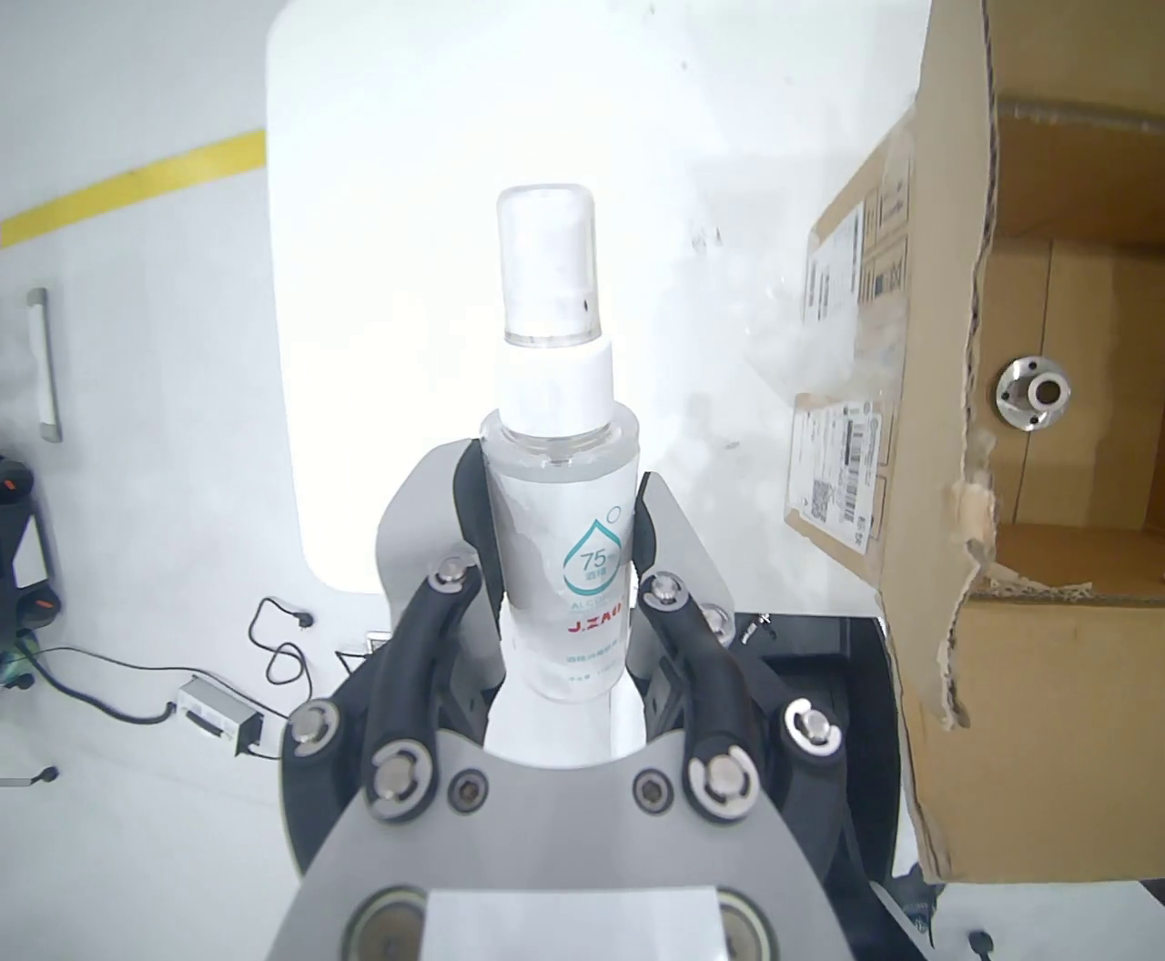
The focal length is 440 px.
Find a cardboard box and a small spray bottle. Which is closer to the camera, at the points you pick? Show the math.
Cardboard box: pixel (1013, 555), depth ≈ 26.5 cm
Small spray bottle: pixel (560, 445), depth ≈ 10.2 cm
Depths: 10.2 < 26.5
Closer: small spray bottle
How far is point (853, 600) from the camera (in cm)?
36.1
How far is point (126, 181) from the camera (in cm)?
105.1
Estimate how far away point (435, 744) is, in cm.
6.4
